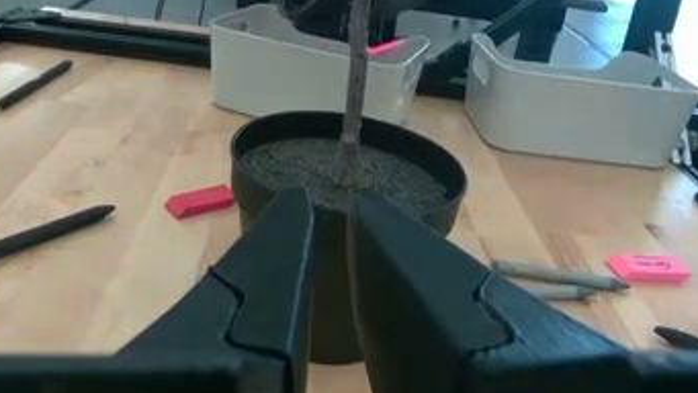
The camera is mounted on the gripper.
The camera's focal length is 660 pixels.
remaining stroke from the fingertips to the plant pot at pixel (295, 132) - 26.8 cm
